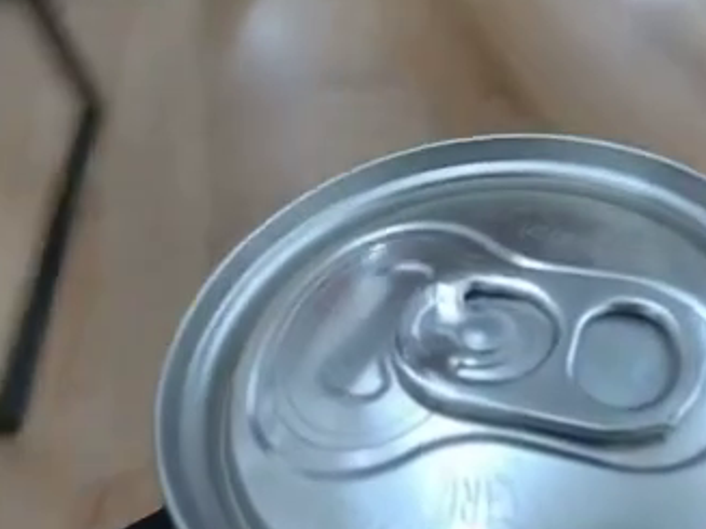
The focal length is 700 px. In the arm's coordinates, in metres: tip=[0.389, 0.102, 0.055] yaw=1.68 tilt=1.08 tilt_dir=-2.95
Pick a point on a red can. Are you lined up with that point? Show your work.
Red can: at (510, 469)
Spot straight below the gripper: (515, 474)
Offset right in the picture ≈ 0.000 m
Offset up in the picture ≈ -0.023 m
Picture right, in the arm's axes = (cos(yaw), sin(yaw)) = (cos(1.68), sin(1.68)) = (-0.109, 0.994)
Picture up, in the arm's axes = (-sin(yaw), cos(yaw)) = (-0.994, -0.109)
Move = offset right × picture right + offset up × picture up = 0.000 × (-0.109, 0.994) + (-0.023) × (-0.994, -0.109) = (0.023, 0.003) m
Target = tip + move = (0.389, 0.102) + (0.023, 0.003) = (0.412, 0.105) m
Length of the move = √(0.023² + 0.003²) = 0.023 m
Lined up (within 0.02 m)? 0.023 ≥ 0.02, so no
